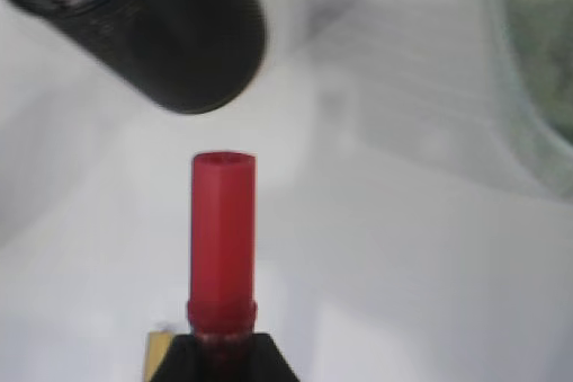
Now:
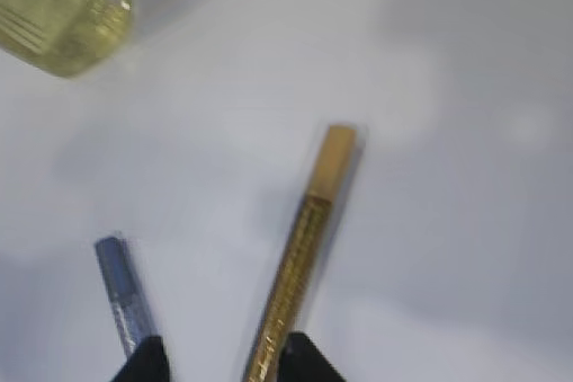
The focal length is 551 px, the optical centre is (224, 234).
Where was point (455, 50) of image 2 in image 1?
hidden
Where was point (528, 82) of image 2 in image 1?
[294, 281]
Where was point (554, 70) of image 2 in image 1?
[310, 269]
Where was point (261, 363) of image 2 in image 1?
out of view
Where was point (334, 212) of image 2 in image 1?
out of view
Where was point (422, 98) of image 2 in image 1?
hidden
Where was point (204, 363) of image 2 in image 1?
out of view
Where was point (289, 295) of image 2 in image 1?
out of view
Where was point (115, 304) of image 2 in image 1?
out of view
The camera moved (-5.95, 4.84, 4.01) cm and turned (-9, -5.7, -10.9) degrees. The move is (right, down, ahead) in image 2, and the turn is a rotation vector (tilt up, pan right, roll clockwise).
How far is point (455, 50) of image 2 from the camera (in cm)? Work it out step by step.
Match in image 1: hidden, so can't triangulate
Estimated depth: about 22.7 cm
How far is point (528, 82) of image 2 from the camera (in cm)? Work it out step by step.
Match in image 1: (294, 281)
Lens distortion: small
Without the rotation = (294, 281) rotated by (9, 5.7, 10.9) degrees = (348, 213)
Parallax in x = 348 - 528 = -180 px
Pixels from centre = 348 - 224 = 124 px
Depth = (focal length * move right - pixels from centre * move ahead) / parallax = (551 * (-5.95) - 124 * 4.01) / (-180) = (-3278.45 - 497.24) / (-180) = -3775.69 / (-180) = 21.0 cm
